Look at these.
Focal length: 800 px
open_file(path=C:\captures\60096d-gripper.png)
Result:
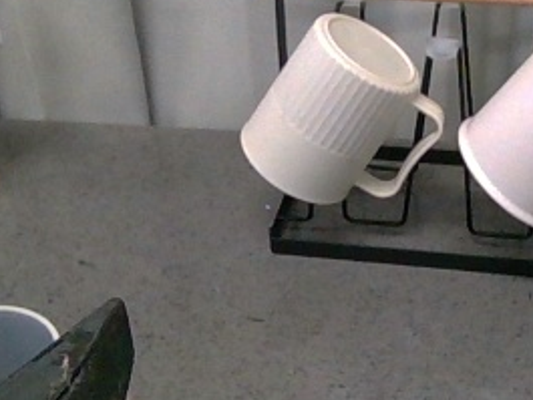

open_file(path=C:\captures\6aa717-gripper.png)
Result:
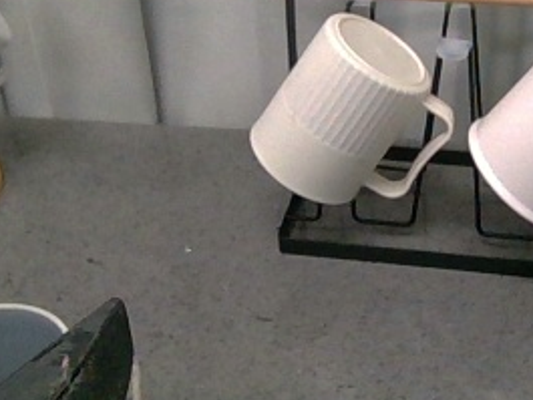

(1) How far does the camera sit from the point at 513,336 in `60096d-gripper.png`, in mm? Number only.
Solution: 481
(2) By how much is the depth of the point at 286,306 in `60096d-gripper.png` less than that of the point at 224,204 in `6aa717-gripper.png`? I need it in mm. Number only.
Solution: 99
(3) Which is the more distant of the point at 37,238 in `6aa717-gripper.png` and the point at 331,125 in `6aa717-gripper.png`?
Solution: point at 37,238 in `6aa717-gripper.png`
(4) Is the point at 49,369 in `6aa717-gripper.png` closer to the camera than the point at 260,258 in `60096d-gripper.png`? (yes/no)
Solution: Yes.
